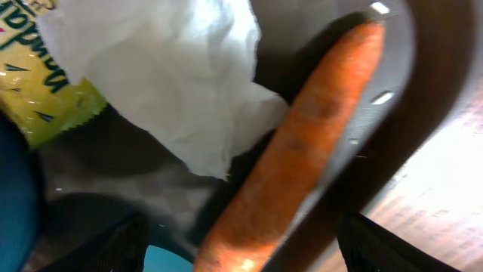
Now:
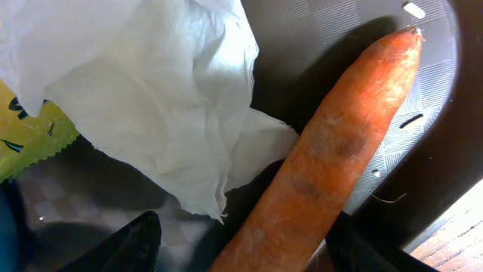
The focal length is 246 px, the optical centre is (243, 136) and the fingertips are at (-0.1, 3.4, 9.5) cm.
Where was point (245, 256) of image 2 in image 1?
[245, 206]
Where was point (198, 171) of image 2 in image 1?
[208, 135]
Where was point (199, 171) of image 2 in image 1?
[209, 134]
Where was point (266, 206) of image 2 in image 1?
[264, 163]
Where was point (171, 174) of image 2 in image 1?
[183, 140]
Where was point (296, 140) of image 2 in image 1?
[288, 110]
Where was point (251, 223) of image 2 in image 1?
[250, 180]
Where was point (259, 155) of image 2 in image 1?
[258, 123]
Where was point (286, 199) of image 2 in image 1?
[280, 156]
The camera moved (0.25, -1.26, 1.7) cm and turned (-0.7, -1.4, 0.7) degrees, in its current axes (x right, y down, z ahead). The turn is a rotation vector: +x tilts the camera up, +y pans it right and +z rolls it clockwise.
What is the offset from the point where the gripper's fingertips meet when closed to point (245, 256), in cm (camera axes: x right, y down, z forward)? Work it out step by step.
In image 1: (245, 206)
Lens distortion: small
With the camera's turn undone = (245, 206) rotated by (0.7, 1.4, -0.7) degrees = (252, 203)
Disparity in y = 203 − 256 = -53 px
Pixels from centre = 203 − 136 = 67 px
Depth = (focal length × move down − pixels from centre × move ahead) ÷ disparity = (246 × (-1.26) − 67 × 1.7) ÷ (-53) = (-309.96 − 113.9) ÷ (-53) = -423.86 ÷ (-53) = 8.0 cm
Right of the camera = (x − centre x) × depth ÷ focal length = (245 − 243) × 8.0 ÷ 246 = 0.1 cm
Down from the camera = (y − centre y) × depth ÷ focal length = (256 − 136) × 8.0 ÷ 246 = 3.9 cm
Offset = (right, down, depth) − fingertips = (0.1, 3.9, 8.0) − (-0.1, 3.4, 9.5) = (0.2, 0.5, -1.5) cm
If I closed now, would that point be between the fingertips? yes
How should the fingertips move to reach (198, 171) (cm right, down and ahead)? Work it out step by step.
In image 1: (208, 135)
Lens distortion: small
With the camera's turn undone = (208, 135) rotated by (0.7, 1.4, -0.7) degrees = (214, 132)
Disparity in y = 132 − 171 = -39 px
Pixels from centre = 132 − 136 = -4 px
Depth = (focal length × move down − pixels from centre × move ahead) ÷ disparity = (246 × (-1.26) − (-4) × 1.7) ÷ (-39) = (-309.96 − (-6.8)) ÷ (-39) = -303.16 ÷ (-39) = 7.8 cm
Right of the camera = (x − centre x) × depth ÷ focal length = (198 − 243) × 7.8 ÷ 246 = -1.4 cm
Down from the camera = (y − centre y) × depth ÷ focal length = (171 − 136) × 7.8 ÷ 246 = 1.1 cm
Offset = (right, down, depth) − fingertips = (-1.4, 1.1, 7.8) − (-0.1, 3.4, 9.5) = (-1.3, -2.3, -1.7) cm
If I closed now, would that point be between the fingertips? no
